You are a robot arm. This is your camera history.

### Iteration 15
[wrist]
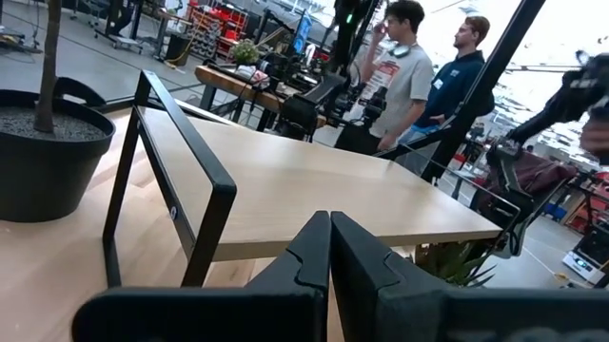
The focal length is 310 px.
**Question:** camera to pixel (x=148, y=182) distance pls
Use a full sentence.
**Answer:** From the viewpoint of this photo, pixel (x=148, y=182) is 0.44m away.


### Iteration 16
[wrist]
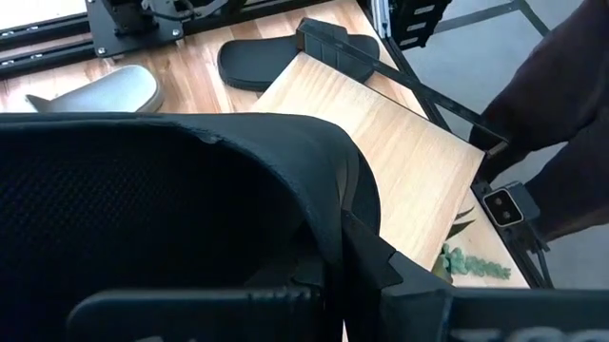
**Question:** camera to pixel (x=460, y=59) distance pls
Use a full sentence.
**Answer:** From the viewpoint of this photo, pixel (x=460, y=59) is 1.64m away.

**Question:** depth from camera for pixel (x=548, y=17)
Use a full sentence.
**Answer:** The camera sees pixel (x=548, y=17) at a depth of 1.79m.


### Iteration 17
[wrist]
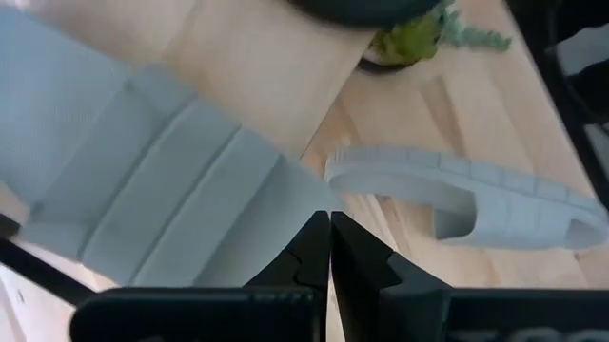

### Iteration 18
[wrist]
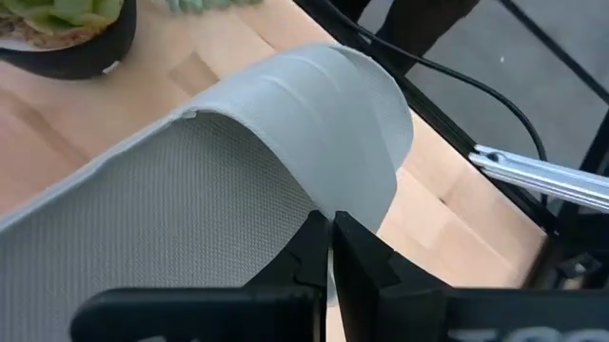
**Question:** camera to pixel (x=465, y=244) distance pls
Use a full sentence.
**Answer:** The camera is separated from pixel (x=465, y=244) by 0.28m.

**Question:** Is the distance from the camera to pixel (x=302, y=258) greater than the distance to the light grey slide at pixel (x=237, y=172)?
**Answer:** no

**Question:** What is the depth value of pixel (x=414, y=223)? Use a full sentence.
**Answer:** From where the picture was taken, pixel (x=414, y=223) is about 0.27m away.


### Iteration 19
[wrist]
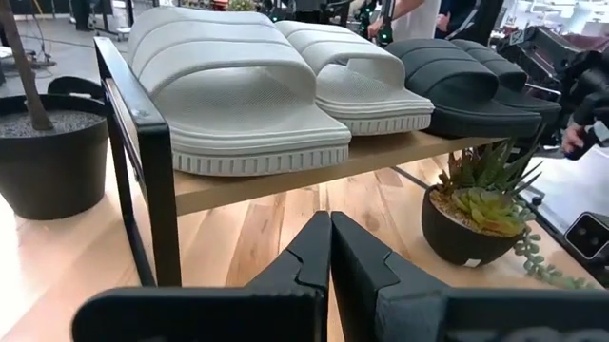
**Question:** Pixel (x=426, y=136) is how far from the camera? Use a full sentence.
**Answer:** Pixel (x=426, y=136) appears at a camera distance of 0.25m.

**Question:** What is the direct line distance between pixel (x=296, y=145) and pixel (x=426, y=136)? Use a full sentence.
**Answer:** The vector from pixel (x=296, y=145) to pixel (x=426, y=136) has a length of 0.15m.

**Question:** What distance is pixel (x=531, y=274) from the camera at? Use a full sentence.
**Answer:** Measured from the camera, pixel (x=531, y=274) is 0.34m away.

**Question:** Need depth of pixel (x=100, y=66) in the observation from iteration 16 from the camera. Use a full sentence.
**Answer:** Seen from the camera, pixel (x=100, y=66) in the observation from iteration 16 lies at a depth of 0.46m.

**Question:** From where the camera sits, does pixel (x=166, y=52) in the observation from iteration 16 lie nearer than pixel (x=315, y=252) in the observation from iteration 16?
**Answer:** no

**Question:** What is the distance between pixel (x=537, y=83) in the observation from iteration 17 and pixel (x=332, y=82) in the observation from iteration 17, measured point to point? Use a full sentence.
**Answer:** Pixel (x=537, y=83) in the observation from iteration 17 and pixel (x=332, y=82) in the observation from iteration 17 are 0.30m apart.

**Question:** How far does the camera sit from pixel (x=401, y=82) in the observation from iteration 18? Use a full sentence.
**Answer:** Pixel (x=401, y=82) in the observation from iteration 18 appears at a camera distance of 0.30m.

